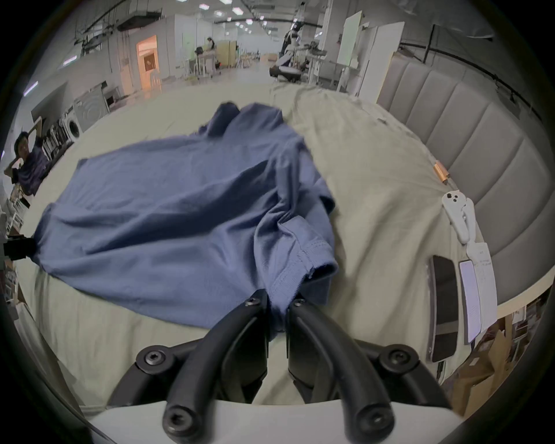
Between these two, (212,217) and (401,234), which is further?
(401,234)

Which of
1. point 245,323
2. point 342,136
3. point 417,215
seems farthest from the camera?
point 342,136

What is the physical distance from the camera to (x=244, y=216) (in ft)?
0.56

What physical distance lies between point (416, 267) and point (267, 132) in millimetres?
337

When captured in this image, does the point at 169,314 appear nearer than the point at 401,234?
Yes

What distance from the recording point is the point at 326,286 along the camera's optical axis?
130 mm

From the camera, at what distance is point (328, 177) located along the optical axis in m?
0.24

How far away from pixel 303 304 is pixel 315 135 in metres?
0.33

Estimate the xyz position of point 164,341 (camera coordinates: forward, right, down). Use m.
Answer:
(0.105, -0.109, 0.114)

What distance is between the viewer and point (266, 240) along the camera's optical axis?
0.15 meters

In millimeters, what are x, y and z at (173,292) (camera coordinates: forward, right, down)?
(128, -101, 68)

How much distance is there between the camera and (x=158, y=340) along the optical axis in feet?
0.34

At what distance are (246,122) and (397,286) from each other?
1.209 feet

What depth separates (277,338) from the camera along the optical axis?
0.396 feet

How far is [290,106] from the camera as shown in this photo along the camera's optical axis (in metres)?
0.40

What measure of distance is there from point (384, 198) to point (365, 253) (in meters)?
0.12

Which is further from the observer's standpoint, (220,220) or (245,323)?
(220,220)

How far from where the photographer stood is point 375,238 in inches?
7.25

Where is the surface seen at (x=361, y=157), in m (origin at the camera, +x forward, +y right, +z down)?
(0.282, 0.165, -0.127)

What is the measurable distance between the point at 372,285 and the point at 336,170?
7.15 inches

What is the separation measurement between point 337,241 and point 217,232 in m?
0.13

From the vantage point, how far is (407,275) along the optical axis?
0.522ft

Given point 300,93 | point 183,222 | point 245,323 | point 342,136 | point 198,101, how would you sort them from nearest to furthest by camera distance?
point 245,323 → point 183,222 → point 342,136 → point 198,101 → point 300,93
